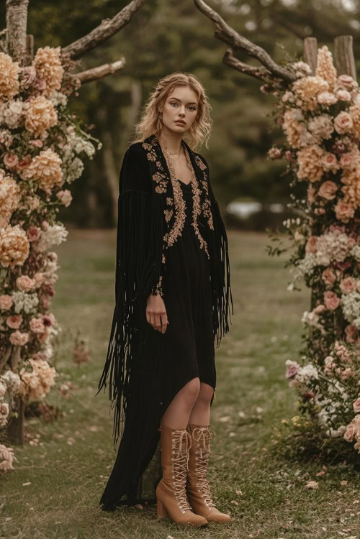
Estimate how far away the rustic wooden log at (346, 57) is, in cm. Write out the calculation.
Edge pixels: (349, 35), (354, 79)
Physical size ≈ 29.6 cm
Size in pixels = sqrt((354 - 349)^2 + (79 - 35)^2) = 44 px
Focal length ≈ 770 px
Depth = focal length * physical size / size in pixels = 770 * 29.6 / 44 = 518.0 cm
